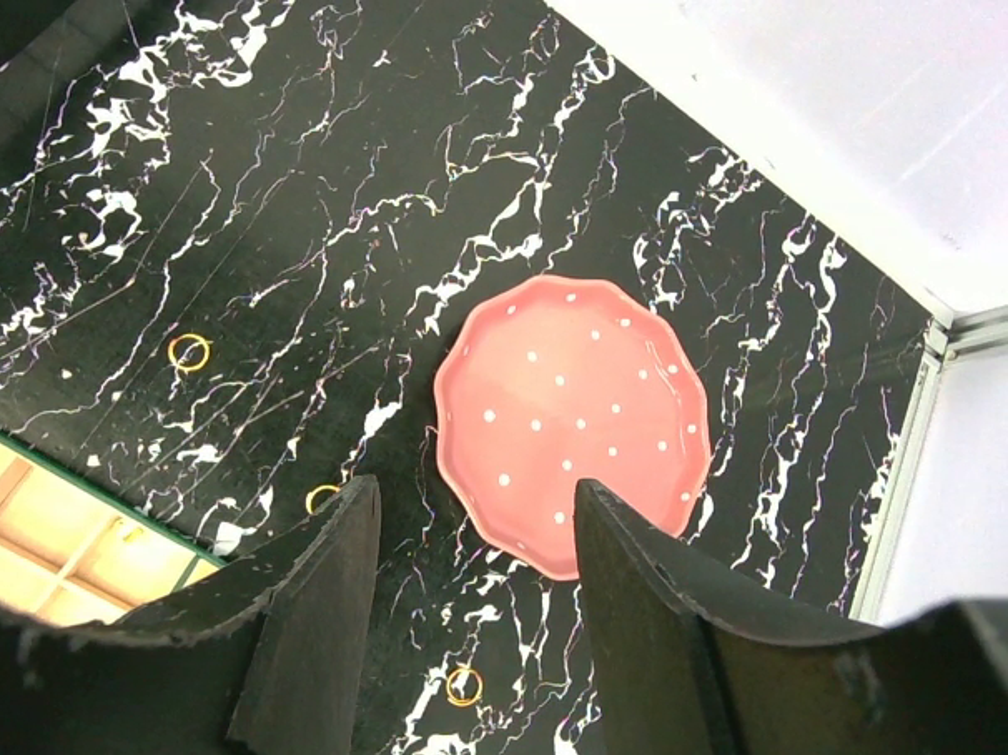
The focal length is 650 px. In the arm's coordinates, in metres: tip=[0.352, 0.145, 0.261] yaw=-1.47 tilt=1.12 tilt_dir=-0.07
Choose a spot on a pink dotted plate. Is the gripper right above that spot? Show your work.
Pink dotted plate: pixel (566, 383)
Going straight down, the gripper lands at: (339, 529)
Gap right in the picture ≈ 0.143 m
Gap up in the picture ≈ 0.096 m
Picture right, in the arm's axes = (cos(yaw), sin(yaw)) = (cos(-1.47), sin(-1.47)) = (0.101, -0.995)
Picture up, in the arm's axes = (-sin(yaw), cos(yaw)) = (0.995, 0.101)
Move = gap right · picture right + gap up · picture up = 0.143 · (0.101, -0.995) + 0.096 · (0.995, 0.101) = (0.110, -0.133) m
New position = tip + move = (0.352, 0.145) + (0.110, -0.133) = (0.462, 0.012) m
Length of the move = √(0.110² + (-0.133)²) = 0.173 m
Lined up (within 0.02 m)? 0.173 ≥ 0.02, so no
